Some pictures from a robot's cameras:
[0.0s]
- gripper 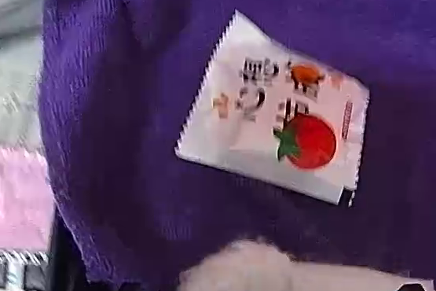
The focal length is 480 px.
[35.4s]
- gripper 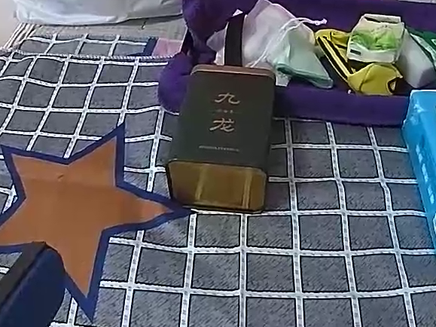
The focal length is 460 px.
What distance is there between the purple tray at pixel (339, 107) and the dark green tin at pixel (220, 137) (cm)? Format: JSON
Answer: {"estimate_cm": 14.7}
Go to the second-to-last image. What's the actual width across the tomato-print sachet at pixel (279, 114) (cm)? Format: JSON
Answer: {"estimate_cm": 6.2}
